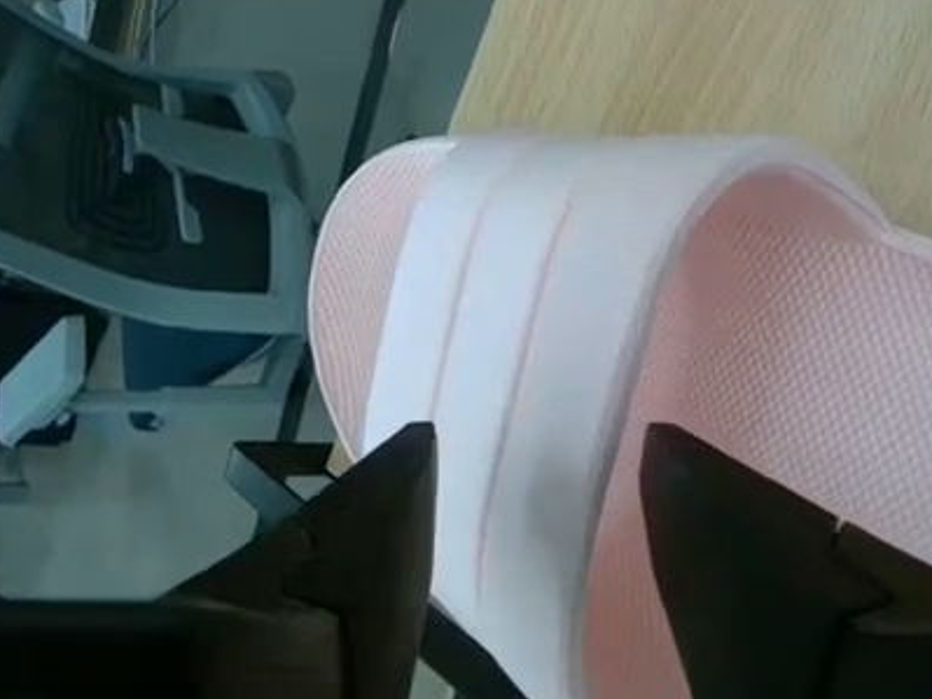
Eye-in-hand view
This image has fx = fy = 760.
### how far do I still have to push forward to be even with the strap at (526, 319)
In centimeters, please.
1.4 cm

